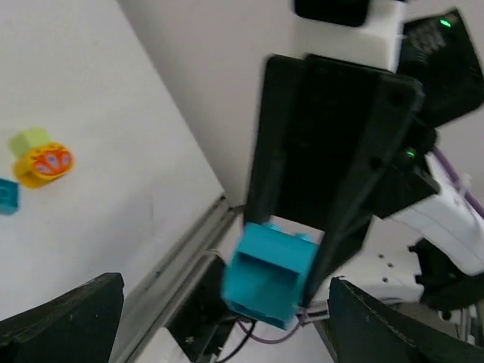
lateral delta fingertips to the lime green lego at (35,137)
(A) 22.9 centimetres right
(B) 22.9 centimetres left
(B)
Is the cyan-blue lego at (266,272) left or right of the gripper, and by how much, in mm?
19 millimetres right
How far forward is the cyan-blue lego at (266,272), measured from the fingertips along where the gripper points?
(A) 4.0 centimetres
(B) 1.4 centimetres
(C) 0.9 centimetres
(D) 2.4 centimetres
(D)
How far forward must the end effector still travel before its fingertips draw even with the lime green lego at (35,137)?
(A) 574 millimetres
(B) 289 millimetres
(B)
